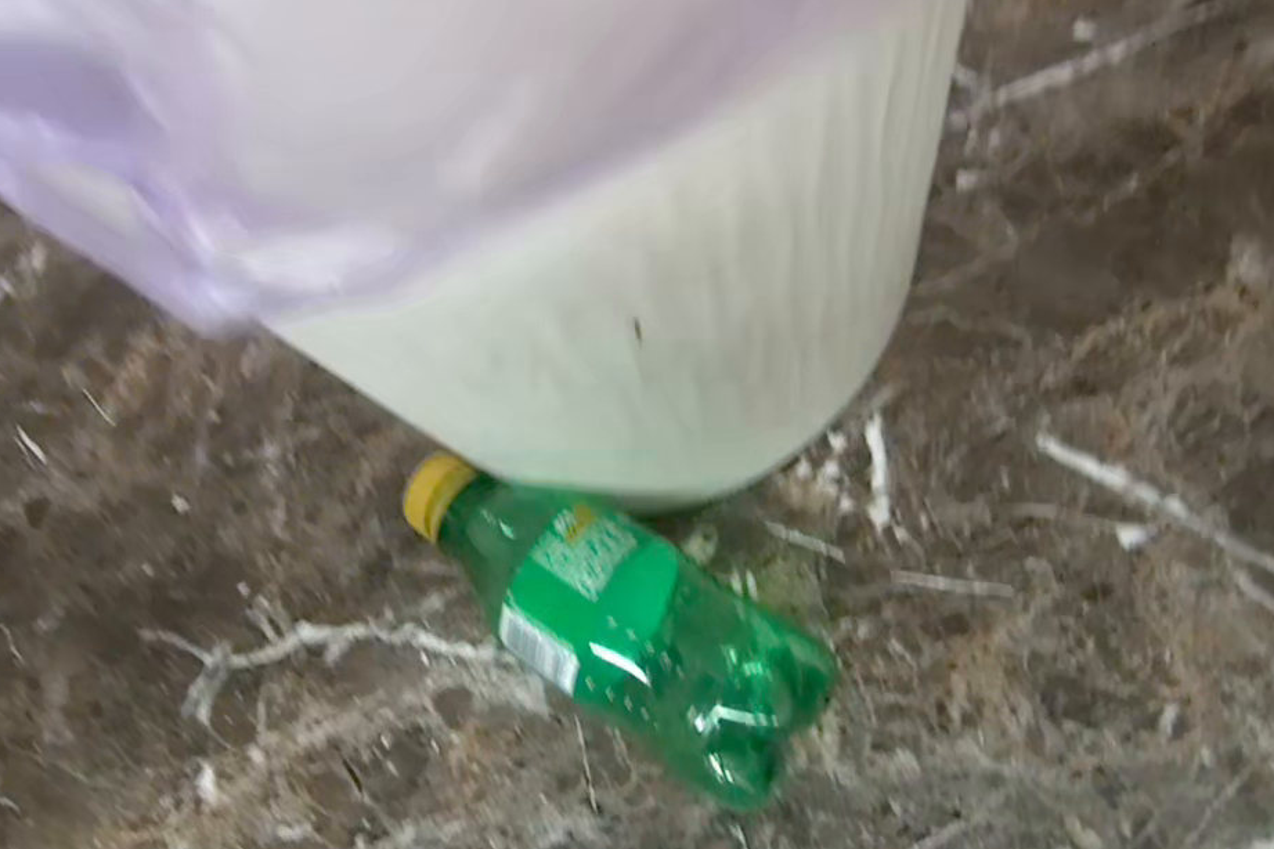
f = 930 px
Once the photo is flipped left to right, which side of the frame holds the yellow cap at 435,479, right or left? Right.
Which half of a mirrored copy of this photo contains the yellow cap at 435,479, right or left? Right.
